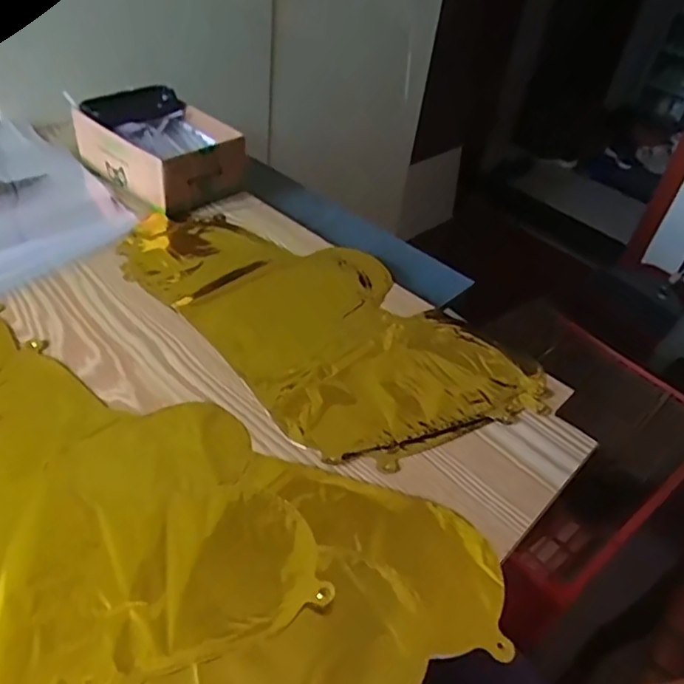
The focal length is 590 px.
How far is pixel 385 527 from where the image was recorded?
41.4 centimetres

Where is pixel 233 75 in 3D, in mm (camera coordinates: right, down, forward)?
(-207, -509, 1129)

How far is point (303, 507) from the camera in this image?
0.418m

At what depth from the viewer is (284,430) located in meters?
0.474

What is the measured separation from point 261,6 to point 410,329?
0.744m

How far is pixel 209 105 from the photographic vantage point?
1.190 metres

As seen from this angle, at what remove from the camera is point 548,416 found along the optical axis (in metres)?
0.515

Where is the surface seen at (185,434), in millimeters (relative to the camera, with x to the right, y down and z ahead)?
(-121, 72, 458)

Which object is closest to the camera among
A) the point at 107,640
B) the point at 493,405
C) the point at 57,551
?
the point at 107,640

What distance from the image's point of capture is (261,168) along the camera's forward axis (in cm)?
85.4

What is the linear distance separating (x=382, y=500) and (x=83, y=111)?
60.4 cm

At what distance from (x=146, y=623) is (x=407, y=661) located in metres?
0.156

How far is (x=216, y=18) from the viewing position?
1.068 m

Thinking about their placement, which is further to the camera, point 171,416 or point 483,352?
point 483,352

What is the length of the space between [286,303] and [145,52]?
0.821m

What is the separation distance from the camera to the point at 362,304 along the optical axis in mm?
610

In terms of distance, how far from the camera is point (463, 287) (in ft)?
2.325

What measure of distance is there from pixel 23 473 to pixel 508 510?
0.350 meters

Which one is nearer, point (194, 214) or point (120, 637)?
point (120, 637)

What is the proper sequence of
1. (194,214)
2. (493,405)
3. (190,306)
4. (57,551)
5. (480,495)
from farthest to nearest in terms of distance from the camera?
(194,214), (190,306), (493,405), (480,495), (57,551)

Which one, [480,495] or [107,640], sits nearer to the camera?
[107,640]

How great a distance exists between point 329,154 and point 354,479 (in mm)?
924

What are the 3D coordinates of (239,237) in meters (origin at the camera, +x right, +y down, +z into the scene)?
(-0.116, -0.118, 0.669)
